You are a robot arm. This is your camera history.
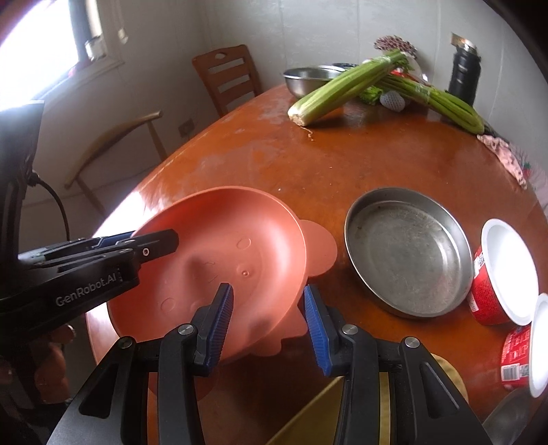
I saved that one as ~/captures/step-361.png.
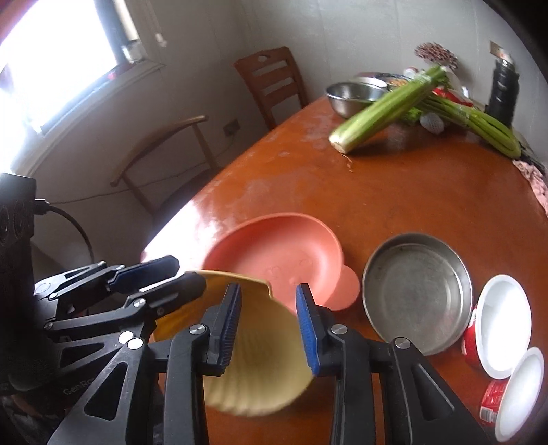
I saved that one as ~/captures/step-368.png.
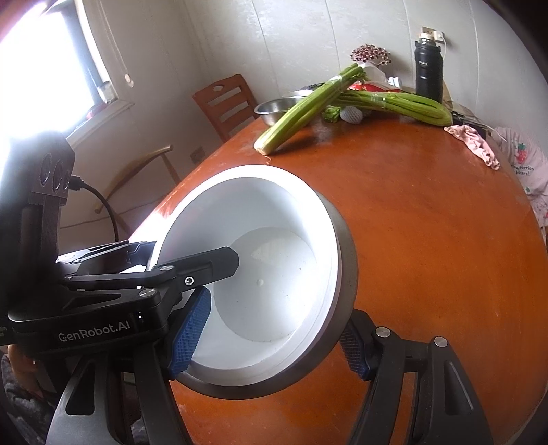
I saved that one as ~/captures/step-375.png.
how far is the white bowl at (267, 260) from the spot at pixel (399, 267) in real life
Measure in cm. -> 17.9 cm.
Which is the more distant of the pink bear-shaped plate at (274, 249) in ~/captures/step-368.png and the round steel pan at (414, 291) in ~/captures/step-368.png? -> The pink bear-shaped plate.
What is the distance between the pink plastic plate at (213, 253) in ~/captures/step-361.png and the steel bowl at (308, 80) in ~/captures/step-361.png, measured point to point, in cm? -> 39.1 cm.
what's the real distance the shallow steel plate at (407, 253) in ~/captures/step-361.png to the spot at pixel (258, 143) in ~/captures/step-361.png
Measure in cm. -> 25.0 cm.
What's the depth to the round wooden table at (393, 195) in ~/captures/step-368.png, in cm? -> 26.3 cm.
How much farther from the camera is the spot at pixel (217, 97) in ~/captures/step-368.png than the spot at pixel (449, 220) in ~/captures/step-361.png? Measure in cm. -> 77.6 cm.
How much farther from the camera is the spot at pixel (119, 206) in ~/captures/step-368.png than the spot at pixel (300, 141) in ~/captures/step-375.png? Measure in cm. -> 27.9 cm.
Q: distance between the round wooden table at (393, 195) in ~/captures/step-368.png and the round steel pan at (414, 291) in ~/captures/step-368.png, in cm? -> 14.4 cm.
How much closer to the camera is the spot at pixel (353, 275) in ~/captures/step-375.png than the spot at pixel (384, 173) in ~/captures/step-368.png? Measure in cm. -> 20.7 cm.
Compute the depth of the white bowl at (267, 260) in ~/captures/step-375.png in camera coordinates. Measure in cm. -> 12.9 cm.
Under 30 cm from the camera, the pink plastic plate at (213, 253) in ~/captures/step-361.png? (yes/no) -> Yes.
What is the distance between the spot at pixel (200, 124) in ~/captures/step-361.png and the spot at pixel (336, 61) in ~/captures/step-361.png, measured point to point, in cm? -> 85.9 cm.
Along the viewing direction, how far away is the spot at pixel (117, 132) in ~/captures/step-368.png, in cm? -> 61.9 cm.
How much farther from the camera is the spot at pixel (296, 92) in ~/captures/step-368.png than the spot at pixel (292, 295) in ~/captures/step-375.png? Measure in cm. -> 90.5 cm.
